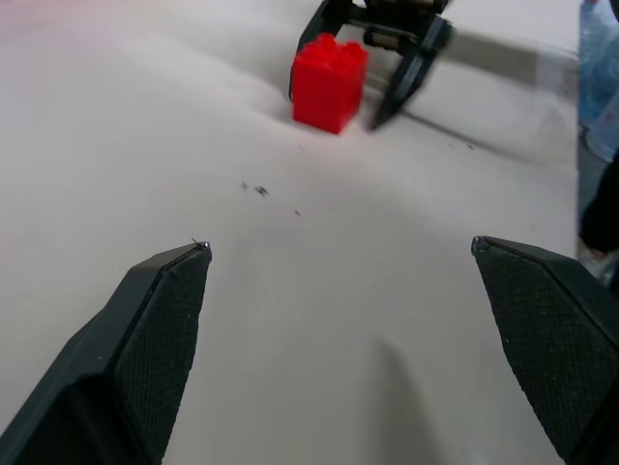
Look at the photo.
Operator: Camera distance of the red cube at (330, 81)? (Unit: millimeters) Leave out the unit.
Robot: 202
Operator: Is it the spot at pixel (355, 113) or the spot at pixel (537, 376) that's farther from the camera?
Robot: spot at pixel (355, 113)
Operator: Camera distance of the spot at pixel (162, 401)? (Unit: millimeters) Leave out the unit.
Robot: 70
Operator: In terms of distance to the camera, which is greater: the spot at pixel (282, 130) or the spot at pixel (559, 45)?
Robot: spot at pixel (559, 45)
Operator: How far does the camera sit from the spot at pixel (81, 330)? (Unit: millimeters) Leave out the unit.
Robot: 63
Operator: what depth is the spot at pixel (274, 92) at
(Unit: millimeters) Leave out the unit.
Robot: 250
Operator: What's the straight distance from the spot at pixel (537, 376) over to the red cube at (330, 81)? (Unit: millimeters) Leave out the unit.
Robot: 171
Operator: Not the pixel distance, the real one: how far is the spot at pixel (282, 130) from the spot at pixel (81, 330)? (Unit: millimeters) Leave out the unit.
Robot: 179
